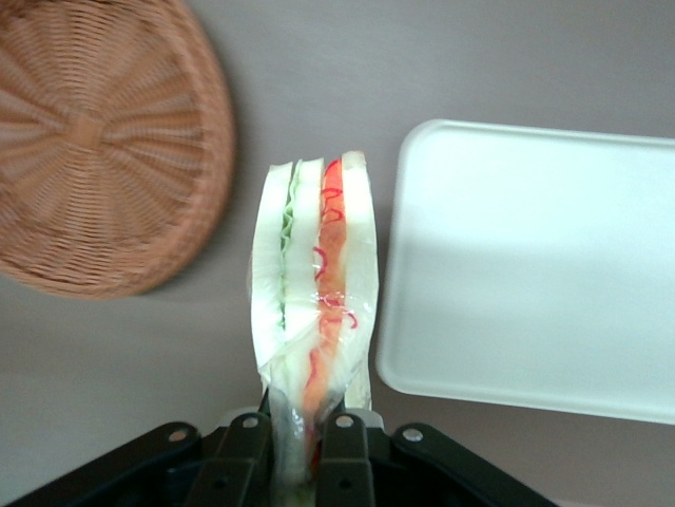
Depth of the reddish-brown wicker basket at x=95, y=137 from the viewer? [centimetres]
37.2 centimetres.
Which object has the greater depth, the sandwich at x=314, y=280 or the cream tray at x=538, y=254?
The cream tray.
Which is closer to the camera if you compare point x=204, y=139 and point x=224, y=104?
Point x=224, y=104.
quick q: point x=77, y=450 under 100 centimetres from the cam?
Yes.
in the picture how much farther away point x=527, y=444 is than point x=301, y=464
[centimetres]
31.5 centimetres.
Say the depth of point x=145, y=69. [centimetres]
35.3 centimetres.
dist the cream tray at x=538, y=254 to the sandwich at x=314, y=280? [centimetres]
30.3 centimetres.
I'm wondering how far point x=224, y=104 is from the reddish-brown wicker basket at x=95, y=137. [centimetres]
14.7 centimetres.
